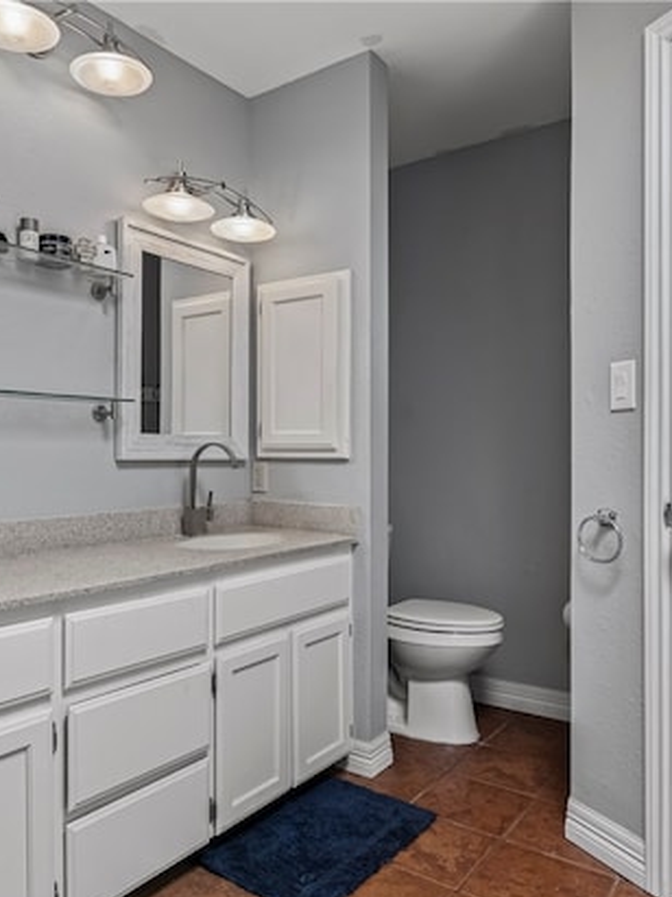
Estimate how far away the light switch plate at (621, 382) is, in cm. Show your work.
Opposite edges: (623, 360), (623, 411)
True size ≈ 13.6 cm
Apparent size = 411 - 360 = 51 px
Focal length ≈ 690 px
Depth = focal length · true size / apparent size = 690 · 13.6 / 51 = 184.0 cm
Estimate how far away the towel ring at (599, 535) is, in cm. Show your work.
Opposite edges: (599, 508), (599, 563)
True size ≈ 15.0 cm
Apparent size = 563 - 508 = 55 px
Depth = focal length · true size / apparent size = 690 · 15.0 / 55 = 188.2 cm
